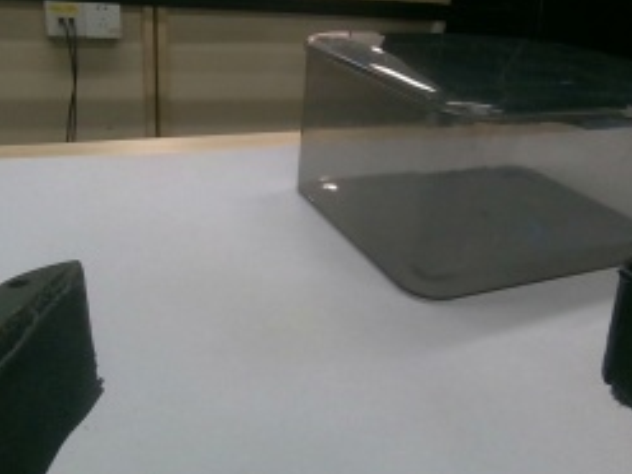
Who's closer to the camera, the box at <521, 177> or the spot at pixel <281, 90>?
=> The box at <521, 177>.
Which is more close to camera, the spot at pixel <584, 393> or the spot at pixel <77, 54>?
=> The spot at pixel <584, 393>.
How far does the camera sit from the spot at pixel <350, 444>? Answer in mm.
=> 195 millimeters.
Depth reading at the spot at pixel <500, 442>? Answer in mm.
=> 205 millimeters.
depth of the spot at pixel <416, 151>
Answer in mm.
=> 262 millimeters.
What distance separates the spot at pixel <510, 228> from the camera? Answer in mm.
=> 279 millimeters.
